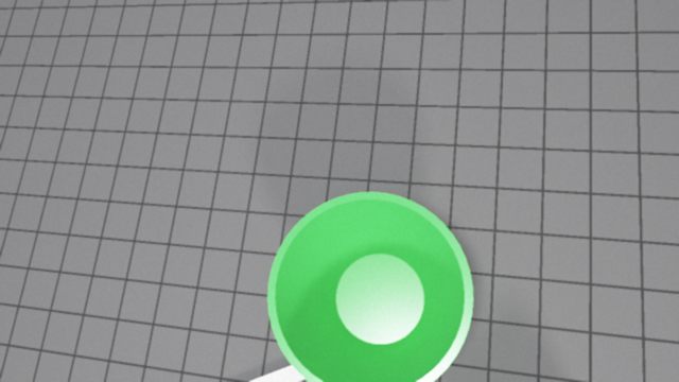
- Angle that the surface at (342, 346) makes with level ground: 66°
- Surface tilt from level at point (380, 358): 66°
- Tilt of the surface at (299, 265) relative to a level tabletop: 68°
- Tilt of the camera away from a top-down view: 19°
